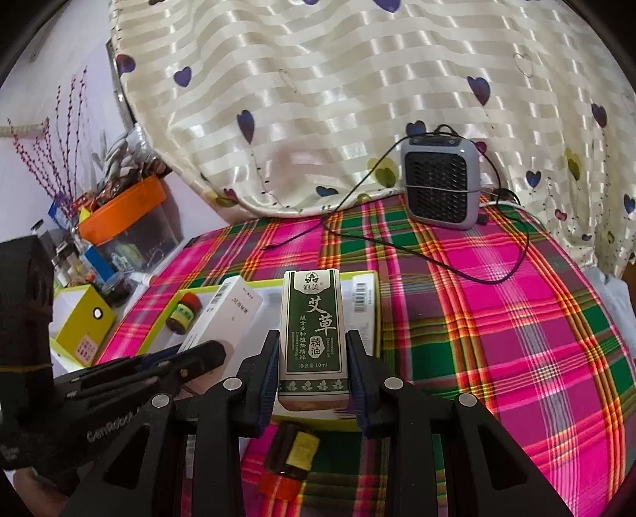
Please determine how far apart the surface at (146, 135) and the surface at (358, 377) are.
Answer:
55.4 centimeters
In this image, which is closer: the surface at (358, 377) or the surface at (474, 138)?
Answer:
The surface at (358, 377)
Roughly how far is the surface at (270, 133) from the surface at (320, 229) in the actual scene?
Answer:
18.9 centimeters
